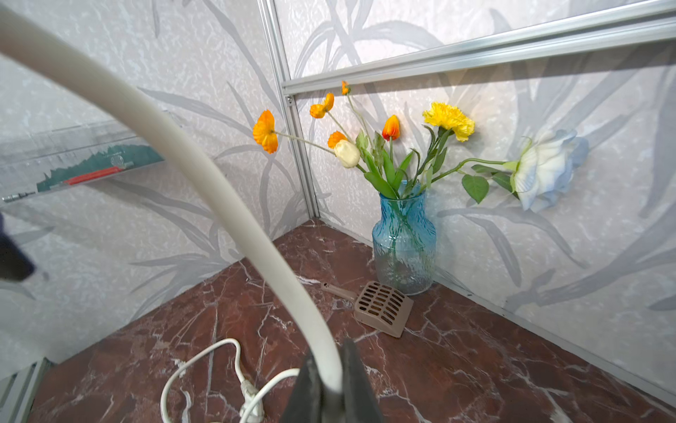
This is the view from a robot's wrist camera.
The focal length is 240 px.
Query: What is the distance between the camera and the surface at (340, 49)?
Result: The surface at (340, 49) lies at roughly 0.500m from the camera.
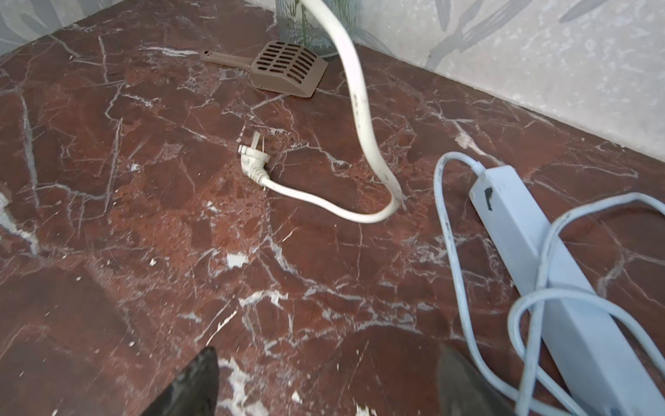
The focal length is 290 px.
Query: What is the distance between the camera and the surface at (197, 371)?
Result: The surface at (197, 371) lies at roughly 0.083m from the camera.
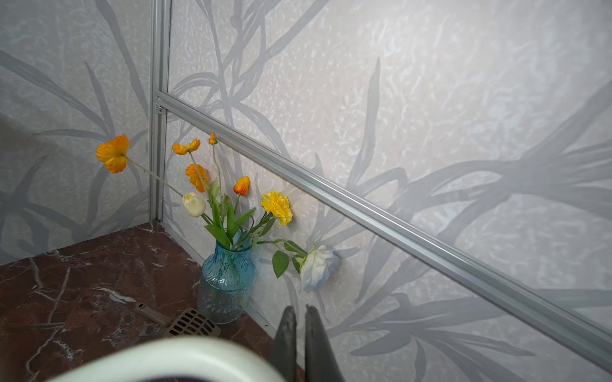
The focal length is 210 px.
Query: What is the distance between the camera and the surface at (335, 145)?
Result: The surface at (335, 145) lies at roughly 0.394m from the camera.
